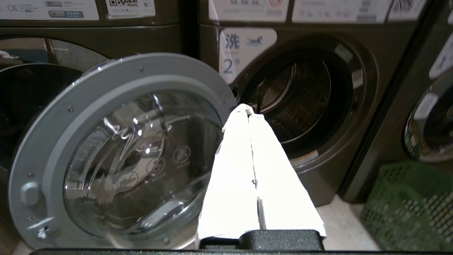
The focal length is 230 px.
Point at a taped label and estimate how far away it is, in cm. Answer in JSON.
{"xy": [244, 43], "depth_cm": 59.7}
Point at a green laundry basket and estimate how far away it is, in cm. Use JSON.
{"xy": [408, 210], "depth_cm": 85.7}
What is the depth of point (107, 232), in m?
0.548
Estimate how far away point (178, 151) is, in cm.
60.6
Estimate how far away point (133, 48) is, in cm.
55.7
